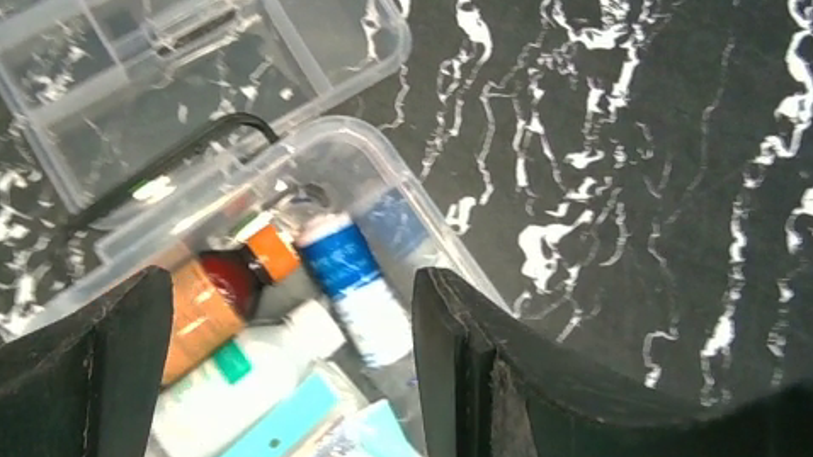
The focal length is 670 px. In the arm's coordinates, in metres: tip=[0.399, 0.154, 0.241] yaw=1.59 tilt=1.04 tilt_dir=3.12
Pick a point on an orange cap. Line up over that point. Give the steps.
Orange cap: at (271, 248)
Where the gripper would land: (269, 296)
Gap right in the image ≈ 0.000 m
Gap up in the image ≈ 0.023 m
Image right, in the arm's axes = (cos(yaw), sin(yaw)) = (cos(1.59), sin(1.59)) = (-0.019, 1.000)
Image up, in the arm's axes = (-sin(yaw), cos(yaw)) = (-1.000, -0.019)
Move = gap right × image right + gap up × image up = 0.000 × (-0.019, 1.000) + 0.023 × (-1.000, -0.019) = (-0.023, 0.000) m
Target = tip + move = (0.399, 0.154) + (-0.023, 0.000) = (0.376, 0.154) m
Distance to move = √((-0.023)² + 0.000²) = 0.023 m
Lined up before moving (within 0.02 m)? 0.023 ≥ 0.02, so no
